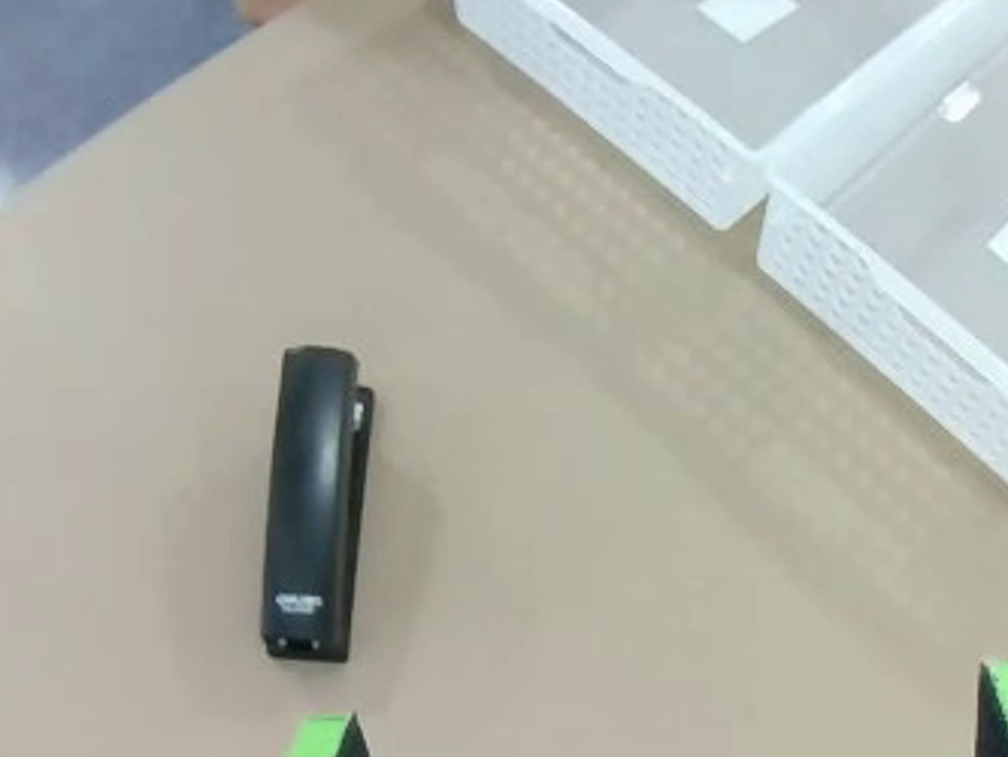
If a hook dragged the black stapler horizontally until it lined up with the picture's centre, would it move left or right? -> Right.
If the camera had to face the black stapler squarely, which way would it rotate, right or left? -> Left.
